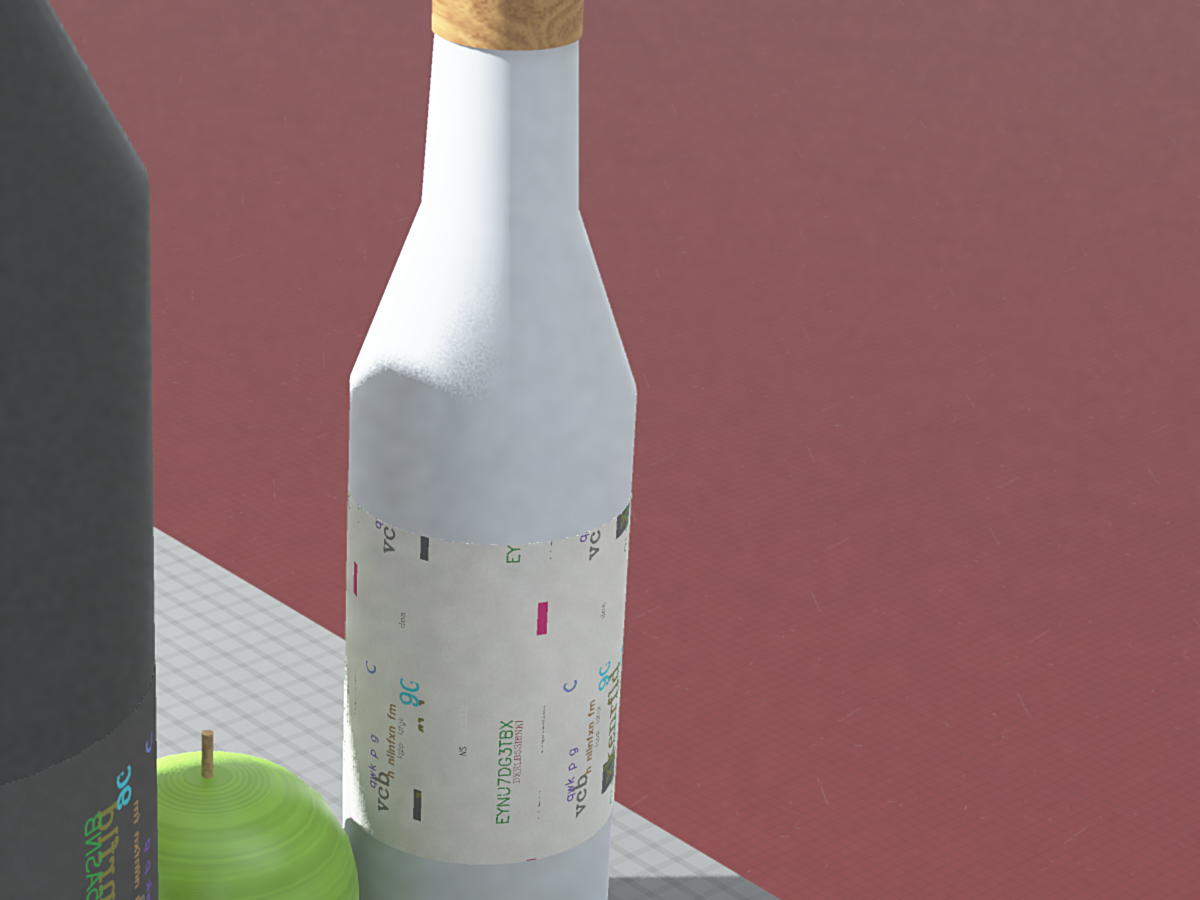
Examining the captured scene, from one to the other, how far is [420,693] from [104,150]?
22.4 centimetres

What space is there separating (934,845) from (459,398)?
1.93 metres

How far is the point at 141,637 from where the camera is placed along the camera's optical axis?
0.44 metres

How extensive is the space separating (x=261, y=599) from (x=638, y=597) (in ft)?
6.73

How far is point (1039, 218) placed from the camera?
4040mm

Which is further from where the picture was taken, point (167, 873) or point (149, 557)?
point (167, 873)

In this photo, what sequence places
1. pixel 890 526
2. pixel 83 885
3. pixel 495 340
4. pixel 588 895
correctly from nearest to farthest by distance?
pixel 83 885 < pixel 495 340 < pixel 588 895 < pixel 890 526

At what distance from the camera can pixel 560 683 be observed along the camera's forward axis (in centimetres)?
61.3

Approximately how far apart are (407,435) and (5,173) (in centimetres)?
20.7

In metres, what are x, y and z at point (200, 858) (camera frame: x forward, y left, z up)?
(0.597, 0.081, -0.083)

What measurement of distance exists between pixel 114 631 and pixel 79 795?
0.03 metres

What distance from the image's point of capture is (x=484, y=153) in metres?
0.58

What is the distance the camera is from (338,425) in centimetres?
323.8

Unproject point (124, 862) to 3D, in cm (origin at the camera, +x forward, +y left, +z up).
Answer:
(44.5, 7.2, -6.3)

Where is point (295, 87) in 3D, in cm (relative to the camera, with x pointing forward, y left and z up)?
(445.5, 46.3, 55.1)

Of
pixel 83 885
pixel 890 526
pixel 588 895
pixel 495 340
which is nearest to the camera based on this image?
pixel 83 885

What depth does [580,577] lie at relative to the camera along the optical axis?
1.989ft

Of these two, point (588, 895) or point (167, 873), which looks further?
point (588, 895)

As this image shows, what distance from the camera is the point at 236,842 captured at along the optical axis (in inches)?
23.64

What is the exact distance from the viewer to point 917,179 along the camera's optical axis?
4.18m

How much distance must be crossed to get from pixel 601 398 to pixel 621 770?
1977 millimetres

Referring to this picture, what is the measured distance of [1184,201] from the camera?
4144mm

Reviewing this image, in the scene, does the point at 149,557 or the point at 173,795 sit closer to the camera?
the point at 149,557
